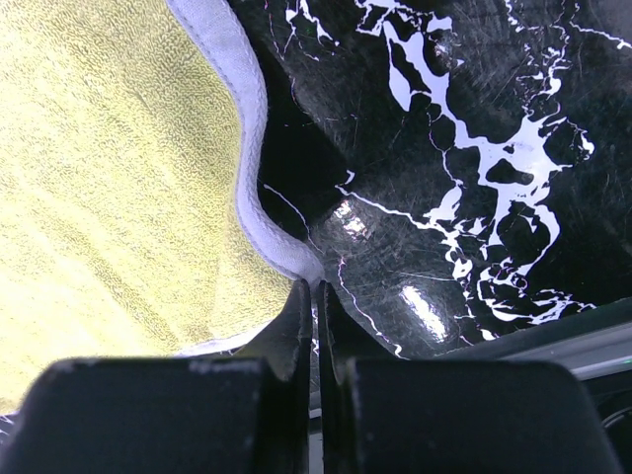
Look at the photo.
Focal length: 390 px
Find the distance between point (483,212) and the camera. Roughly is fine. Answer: 16 centimetres.
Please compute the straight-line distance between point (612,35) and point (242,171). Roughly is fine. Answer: 13 centimetres.
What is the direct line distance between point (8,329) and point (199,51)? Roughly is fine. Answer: 25 centimetres.
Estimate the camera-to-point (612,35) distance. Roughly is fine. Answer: 12 centimetres.
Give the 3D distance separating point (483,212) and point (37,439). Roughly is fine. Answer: 16 centimetres.
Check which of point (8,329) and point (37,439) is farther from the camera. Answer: Point (8,329).
